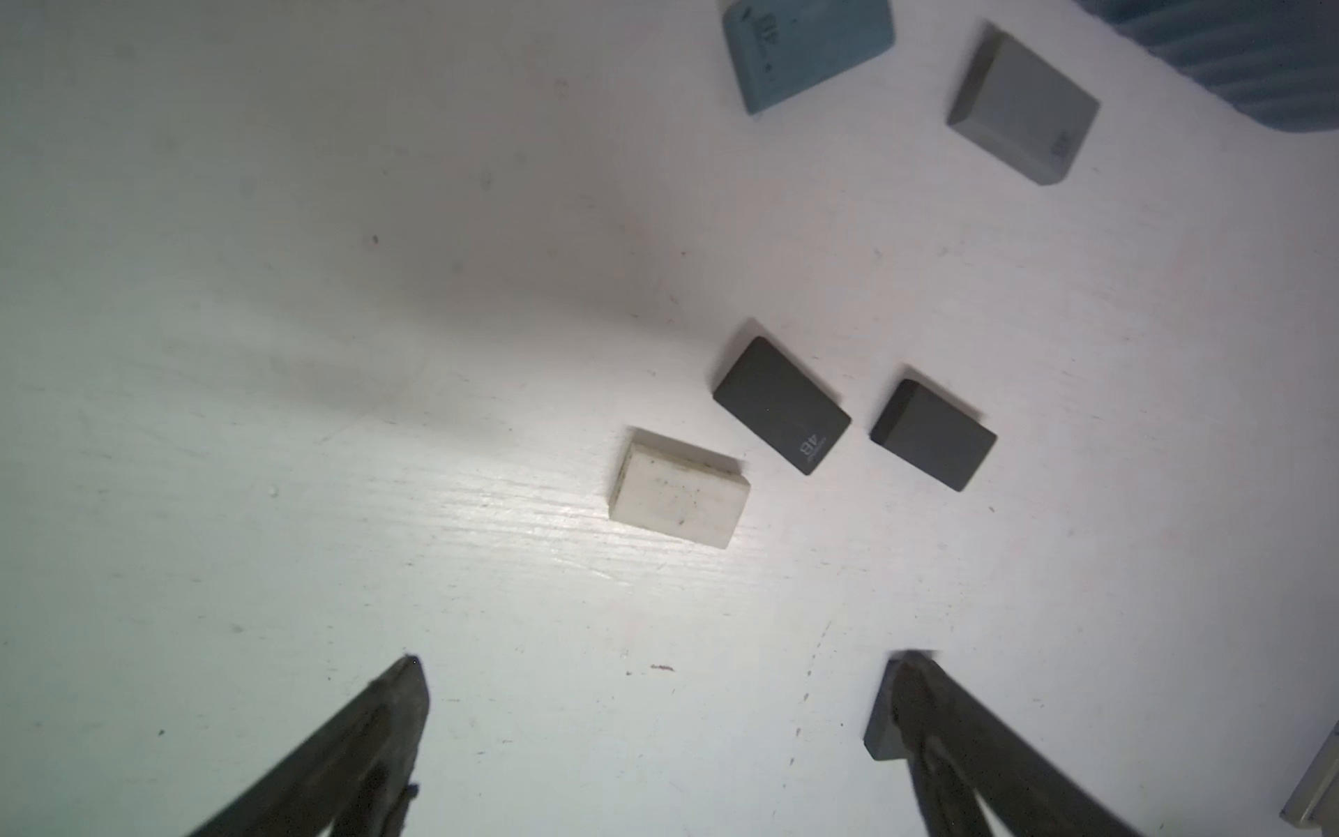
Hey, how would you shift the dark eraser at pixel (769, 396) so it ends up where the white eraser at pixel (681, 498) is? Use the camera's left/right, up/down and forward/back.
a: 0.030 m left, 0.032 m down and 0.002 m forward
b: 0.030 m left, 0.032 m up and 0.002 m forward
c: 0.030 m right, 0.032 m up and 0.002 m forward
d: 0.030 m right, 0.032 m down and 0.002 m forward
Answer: a
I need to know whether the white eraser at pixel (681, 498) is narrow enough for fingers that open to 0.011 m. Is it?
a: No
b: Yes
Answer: a
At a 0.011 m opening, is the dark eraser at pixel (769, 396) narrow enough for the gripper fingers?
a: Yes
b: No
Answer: b
